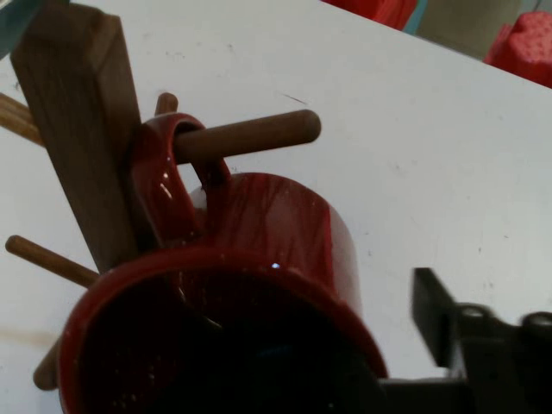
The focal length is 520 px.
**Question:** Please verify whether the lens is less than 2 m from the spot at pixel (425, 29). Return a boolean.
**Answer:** true

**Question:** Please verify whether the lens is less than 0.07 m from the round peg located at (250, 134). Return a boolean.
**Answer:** false

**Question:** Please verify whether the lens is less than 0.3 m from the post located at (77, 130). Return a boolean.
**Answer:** true

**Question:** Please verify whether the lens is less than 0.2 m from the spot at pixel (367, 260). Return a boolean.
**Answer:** false

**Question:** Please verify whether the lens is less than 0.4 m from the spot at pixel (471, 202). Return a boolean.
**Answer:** false

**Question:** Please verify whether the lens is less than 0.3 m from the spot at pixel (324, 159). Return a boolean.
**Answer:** false

